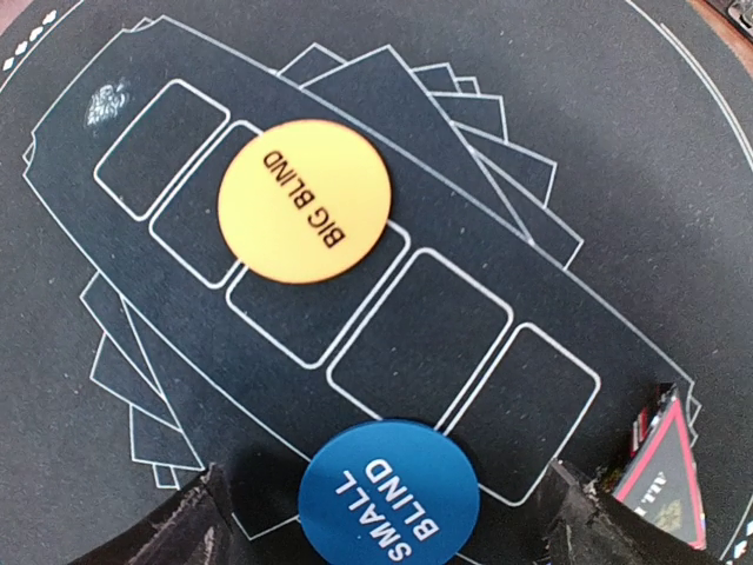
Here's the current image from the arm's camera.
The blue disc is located 3 mm from the end effector's fingertips.
